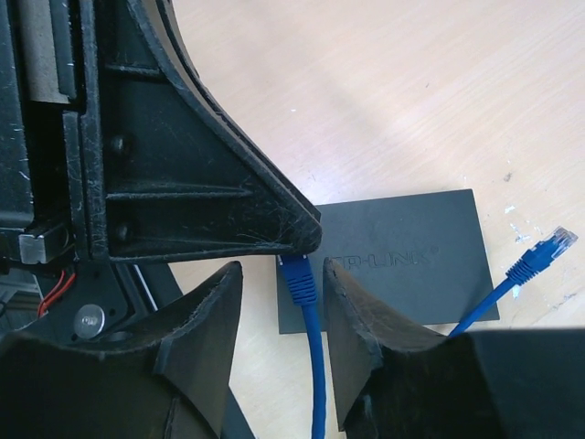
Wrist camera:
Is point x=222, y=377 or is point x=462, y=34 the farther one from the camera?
point x=462, y=34

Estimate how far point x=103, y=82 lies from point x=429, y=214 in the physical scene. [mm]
236 mm

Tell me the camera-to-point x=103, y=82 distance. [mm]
101 mm

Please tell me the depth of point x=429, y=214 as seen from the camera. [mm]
275 mm

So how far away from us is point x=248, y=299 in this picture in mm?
306 mm

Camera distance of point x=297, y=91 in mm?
356 mm

